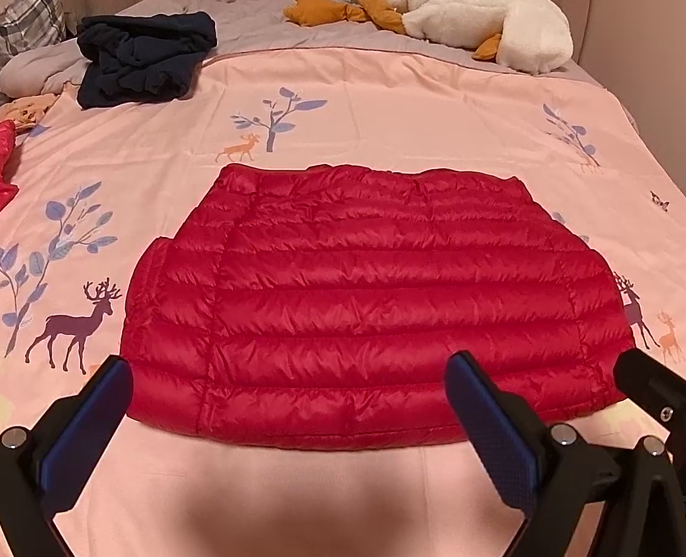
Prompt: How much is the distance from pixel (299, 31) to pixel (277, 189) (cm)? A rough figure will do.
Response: My estimate is 64 centimeters.

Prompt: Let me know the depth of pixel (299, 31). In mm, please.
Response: Depth: 757 millimeters.

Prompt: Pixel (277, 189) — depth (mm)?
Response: Pixel (277, 189) sits about 361 millimeters away.

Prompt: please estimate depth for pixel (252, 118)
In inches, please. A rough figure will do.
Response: Around 23 inches.

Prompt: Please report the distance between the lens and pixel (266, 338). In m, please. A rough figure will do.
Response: 0.25 meters or so.

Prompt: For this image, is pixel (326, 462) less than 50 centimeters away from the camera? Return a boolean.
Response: true

